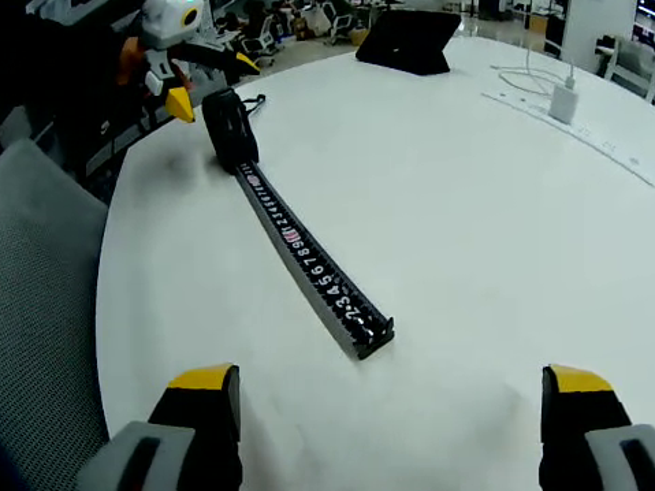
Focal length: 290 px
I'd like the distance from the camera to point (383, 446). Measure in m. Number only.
0.120

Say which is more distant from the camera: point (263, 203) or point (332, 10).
point (332, 10)

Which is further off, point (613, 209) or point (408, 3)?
point (408, 3)

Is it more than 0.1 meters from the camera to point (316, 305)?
Yep.

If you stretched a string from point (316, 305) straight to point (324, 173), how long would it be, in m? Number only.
0.145

